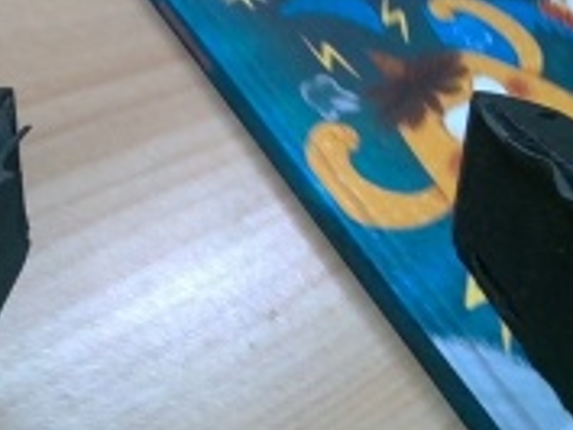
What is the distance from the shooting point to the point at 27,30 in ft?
0.59

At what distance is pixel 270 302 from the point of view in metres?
0.16

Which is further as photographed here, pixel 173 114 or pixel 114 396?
pixel 173 114

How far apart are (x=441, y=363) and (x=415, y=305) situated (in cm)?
1.4

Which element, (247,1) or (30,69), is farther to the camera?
(247,1)

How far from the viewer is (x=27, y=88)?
0.17 meters

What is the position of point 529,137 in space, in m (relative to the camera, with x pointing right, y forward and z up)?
(0.030, 0.093, 0.010)

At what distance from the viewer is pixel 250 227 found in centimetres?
17.2

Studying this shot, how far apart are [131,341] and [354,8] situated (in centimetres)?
13.4

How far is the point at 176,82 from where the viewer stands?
7.49 inches

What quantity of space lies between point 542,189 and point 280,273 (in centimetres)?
8.7

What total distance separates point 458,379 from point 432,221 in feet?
0.14

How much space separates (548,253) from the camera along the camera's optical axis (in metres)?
0.09

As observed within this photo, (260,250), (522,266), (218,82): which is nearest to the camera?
(522,266)

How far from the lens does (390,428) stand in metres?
0.15

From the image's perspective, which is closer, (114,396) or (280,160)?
(114,396)

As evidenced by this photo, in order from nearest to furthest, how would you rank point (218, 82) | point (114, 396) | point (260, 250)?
point (114, 396) < point (260, 250) < point (218, 82)

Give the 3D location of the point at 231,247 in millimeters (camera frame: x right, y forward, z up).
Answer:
(-13, 166, -7)

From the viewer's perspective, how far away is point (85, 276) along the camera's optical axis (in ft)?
0.48

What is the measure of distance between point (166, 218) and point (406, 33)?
0.355 feet

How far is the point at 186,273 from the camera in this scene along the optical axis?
0.518 feet

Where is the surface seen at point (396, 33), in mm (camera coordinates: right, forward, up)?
(35, 225, 58)

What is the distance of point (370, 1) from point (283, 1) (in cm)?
3.3
